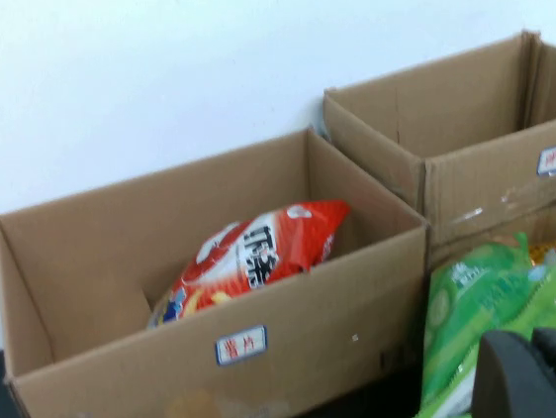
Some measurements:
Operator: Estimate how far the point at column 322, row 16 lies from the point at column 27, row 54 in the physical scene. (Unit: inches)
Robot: About 10.4 in apart.
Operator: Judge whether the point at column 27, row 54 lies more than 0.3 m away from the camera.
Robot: yes
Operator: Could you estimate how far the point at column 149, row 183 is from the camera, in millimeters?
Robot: Around 562 mm.
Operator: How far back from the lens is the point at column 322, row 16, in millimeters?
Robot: Roughly 576 mm.
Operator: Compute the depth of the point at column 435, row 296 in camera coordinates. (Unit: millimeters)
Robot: Roughly 428 mm from the viewpoint.
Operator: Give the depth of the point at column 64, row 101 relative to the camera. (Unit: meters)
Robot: The point at column 64, row 101 sits about 0.514 m away.
